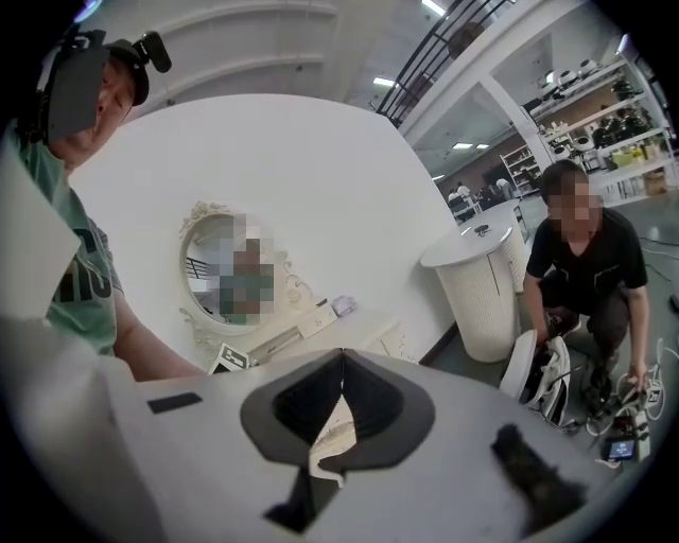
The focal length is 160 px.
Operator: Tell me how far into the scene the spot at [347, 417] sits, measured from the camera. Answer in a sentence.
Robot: The depth is 38.7 cm.
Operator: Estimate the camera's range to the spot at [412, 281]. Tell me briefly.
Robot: Roughly 102.9 cm from the viewpoint.
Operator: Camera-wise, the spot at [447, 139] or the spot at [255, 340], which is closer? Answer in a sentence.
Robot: The spot at [255, 340] sits closer.
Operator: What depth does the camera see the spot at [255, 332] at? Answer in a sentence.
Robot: The spot at [255, 332] sits about 69.0 cm away.
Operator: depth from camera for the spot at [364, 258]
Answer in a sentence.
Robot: It's 92.5 cm away.
